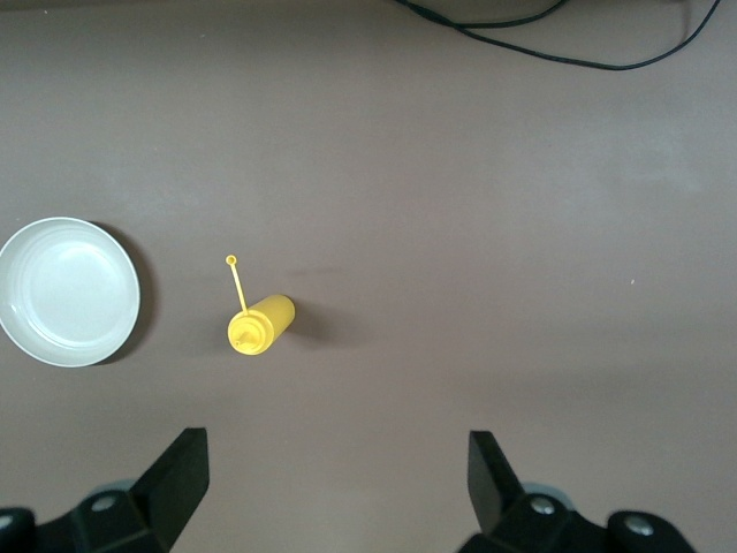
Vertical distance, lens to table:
59 centimetres.
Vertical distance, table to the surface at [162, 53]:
0 centimetres.
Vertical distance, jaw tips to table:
43 centimetres.
